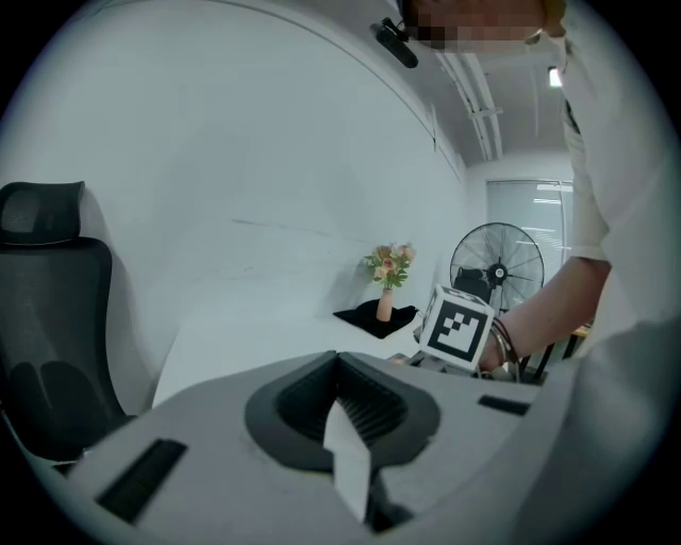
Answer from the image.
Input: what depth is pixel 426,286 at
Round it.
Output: about 121 cm
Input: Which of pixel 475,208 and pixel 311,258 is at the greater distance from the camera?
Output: pixel 475,208
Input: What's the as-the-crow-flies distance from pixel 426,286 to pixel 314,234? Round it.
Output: about 106 cm
